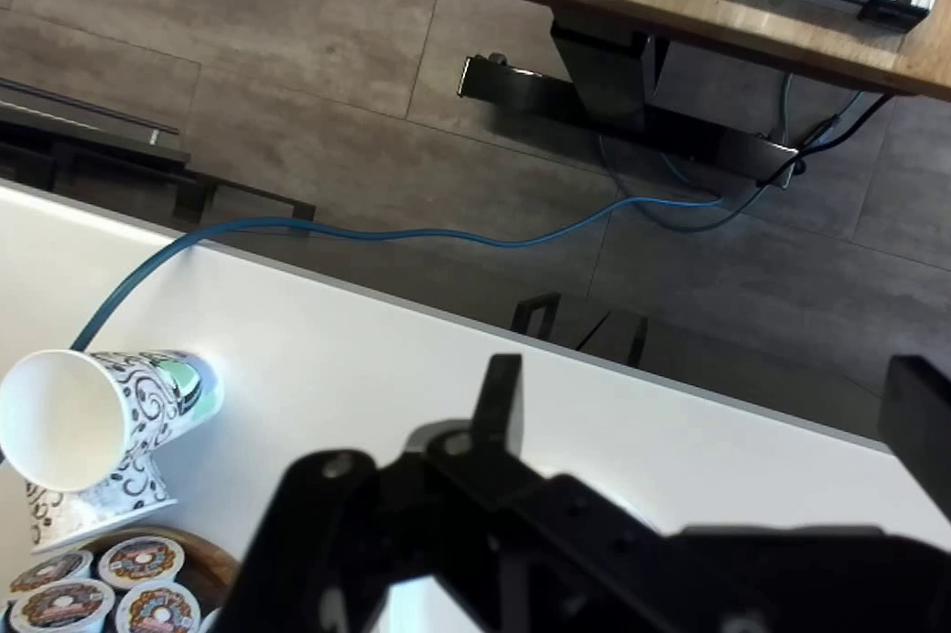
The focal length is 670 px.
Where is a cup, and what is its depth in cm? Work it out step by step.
Location: (91, 407)
Edge pixels: (108, 475), (109, 353)
Size in the image = √((109 - 108)² + (475 - 353)²) = 122 px
Physical size ≈ 7.5 cm
Depth = focal length × physical size / size in the image = 670 × 7.5 / 122 = 41.2 cm
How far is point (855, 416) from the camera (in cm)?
139.4
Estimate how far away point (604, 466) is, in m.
0.485
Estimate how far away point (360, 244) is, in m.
1.500
